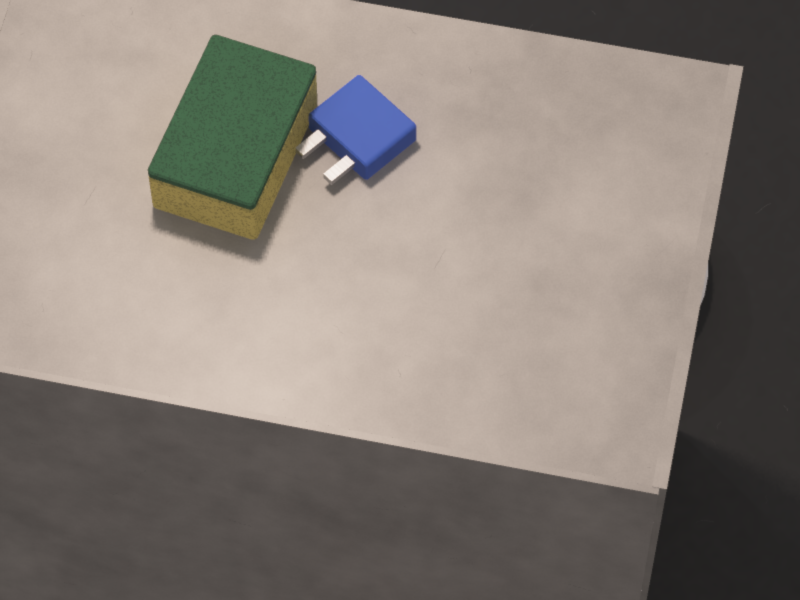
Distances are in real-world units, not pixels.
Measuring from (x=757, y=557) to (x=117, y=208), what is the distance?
58.6 cm

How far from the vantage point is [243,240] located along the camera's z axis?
5.197 feet

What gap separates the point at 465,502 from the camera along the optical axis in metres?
1.569

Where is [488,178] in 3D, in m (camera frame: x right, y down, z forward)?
(0.047, -0.064, 1.602)

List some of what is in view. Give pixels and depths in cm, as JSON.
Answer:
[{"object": "sponge", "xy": [233, 136], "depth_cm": 157.0}]

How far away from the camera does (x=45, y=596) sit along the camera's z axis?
71.17 inches

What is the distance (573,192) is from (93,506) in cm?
32.1

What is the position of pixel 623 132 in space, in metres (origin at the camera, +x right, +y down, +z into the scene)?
(0.119, -0.089, 1.616)

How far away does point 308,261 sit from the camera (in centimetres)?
157.8

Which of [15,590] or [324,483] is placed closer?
[324,483]

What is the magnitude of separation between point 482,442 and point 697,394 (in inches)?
21.03

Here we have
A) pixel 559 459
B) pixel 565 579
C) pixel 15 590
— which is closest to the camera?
pixel 559 459

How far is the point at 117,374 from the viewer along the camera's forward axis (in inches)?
60.88

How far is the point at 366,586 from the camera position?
169.4 cm

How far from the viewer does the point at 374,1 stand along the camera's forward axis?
86.24 inches

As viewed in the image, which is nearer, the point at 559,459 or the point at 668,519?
the point at 559,459

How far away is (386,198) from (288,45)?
11.0 centimetres

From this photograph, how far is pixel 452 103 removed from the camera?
1625 millimetres
